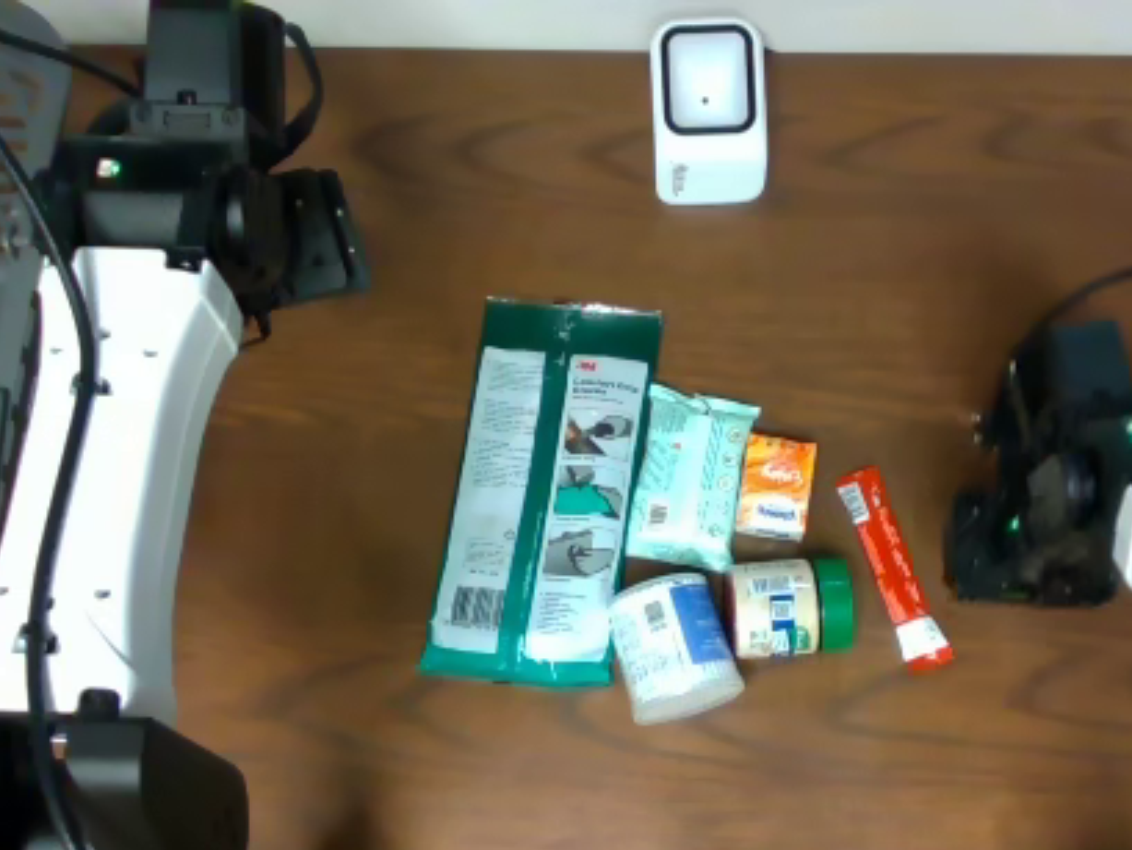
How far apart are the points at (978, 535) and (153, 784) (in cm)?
51.8
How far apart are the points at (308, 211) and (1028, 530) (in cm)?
44.1
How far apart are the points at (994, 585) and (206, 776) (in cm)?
48.4
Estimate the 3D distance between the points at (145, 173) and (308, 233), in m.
0.186
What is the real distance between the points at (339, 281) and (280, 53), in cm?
13.4
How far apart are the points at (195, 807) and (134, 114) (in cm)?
29.8
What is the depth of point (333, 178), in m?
0.704
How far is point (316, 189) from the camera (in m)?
0.677
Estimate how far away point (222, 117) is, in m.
0.546
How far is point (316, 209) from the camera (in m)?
0.678
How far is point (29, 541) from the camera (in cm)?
43.9
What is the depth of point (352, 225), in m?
0.702
